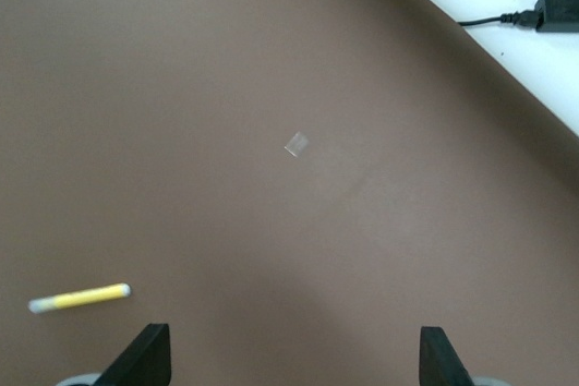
Operator: I'm the arm. In my wrist camera, how far is the small white scrap at (x=299, y=143) above or below where I'm pointing?
Robot: 0.068 metres up
Operator: Is the small white scrap at (x=299, y=143) still farther away than 1 metre along the line the tool tip is pointing? Answer yes or no.
Robot: no
